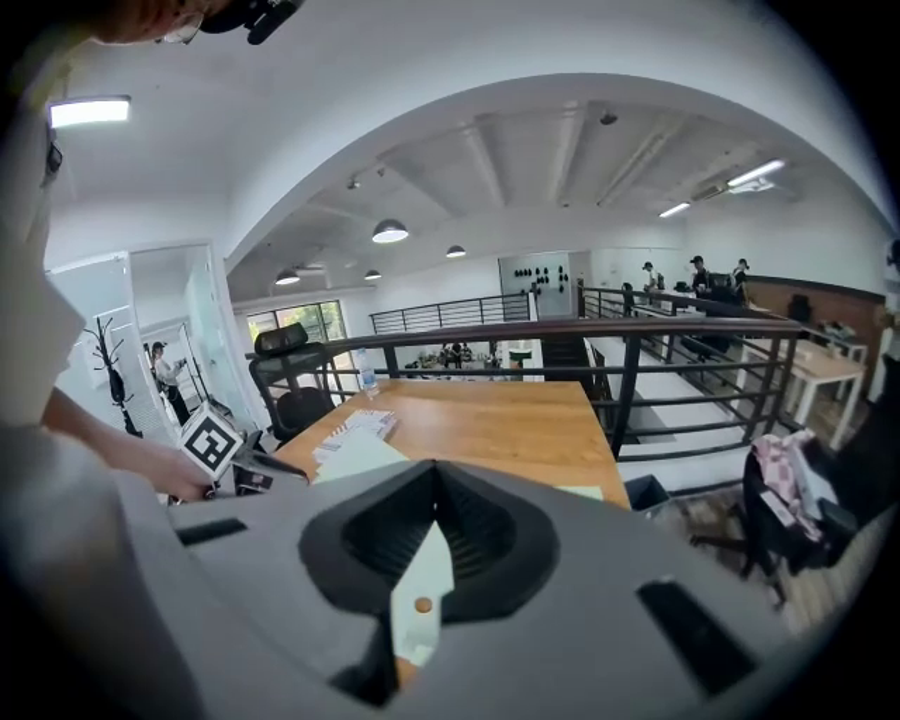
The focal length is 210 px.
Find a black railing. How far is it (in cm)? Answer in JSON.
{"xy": [501, 308], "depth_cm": 665.3}
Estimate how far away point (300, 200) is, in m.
1.242
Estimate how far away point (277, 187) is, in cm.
112.2
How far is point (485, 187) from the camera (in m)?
4.112
